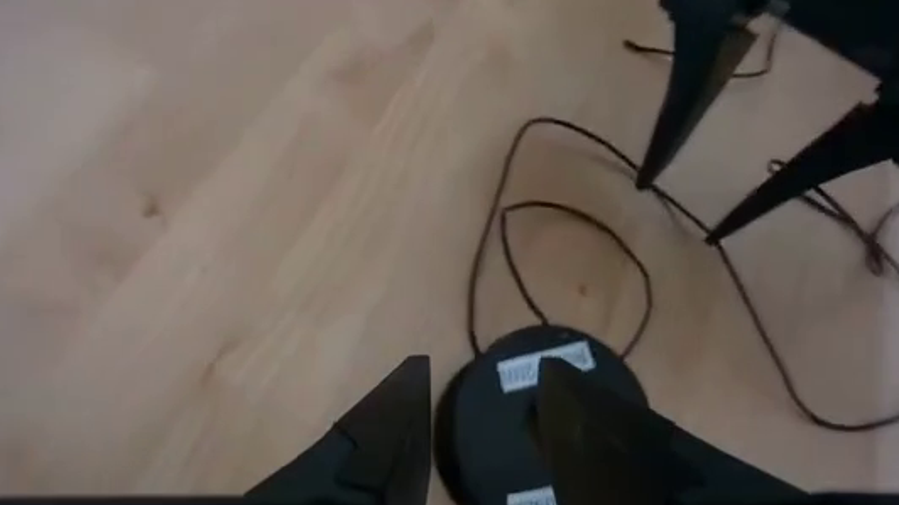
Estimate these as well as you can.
To line the hand up with the black round disc-shaped spool, how far left or right, and how far up or down? Answer in millimetres. Right 8 mm and down 56 mm
How far forward until the jaws are level with the black round disc-shaped spool? Answer in millimetres. About 43 mm
